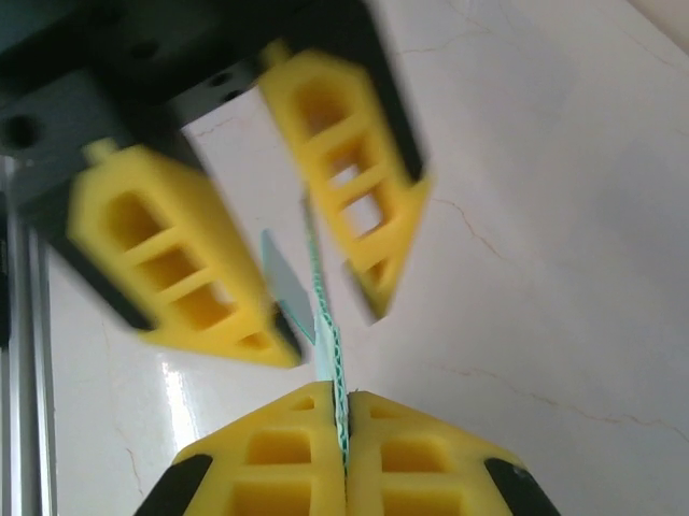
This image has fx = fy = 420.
Question: Need depth of the spot at pixel x=231, y=444 from the camera.
Options: 28 centimeters | 7 centimeters | 3 centimeters | 14 centimeters
Answer: 7 centimeters

Question: The spot at pixel x=599, y=157 or the spot at pixel x=81, y=181: which one is nearer the camera?
Options: the spot at pixel x=81, y=181 | the spot at pixel x=599, y=157
Answer: the spot at pixel x=81, y=181

Question: Find how much deeper the spot at pixel x=686, y=156 is than the spot at pixel x=329, y=181 in this image.
Options: 29 centimeters | 61 centimeters
Answer: 29 centimeters

